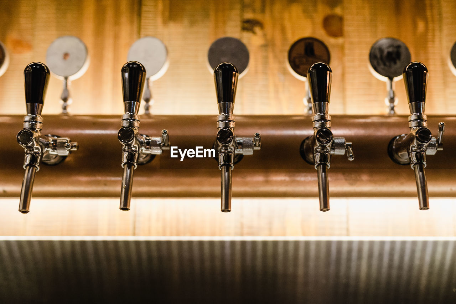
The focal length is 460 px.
If I drew a straight line from point [347, 49] to the circular tap medallion at pixel [150, 56], how long would it be? 40.1 cm or so.
What distance is the black plastic handle tip at pixel [36, 82] from the camera at? Roughly 67.7 cm.
For the black tap handle at pixel [416, 86] and the circular tap medallion at pixel [150, 56], whose distance to the camera is larger? The farther one is the circular tap medallion.
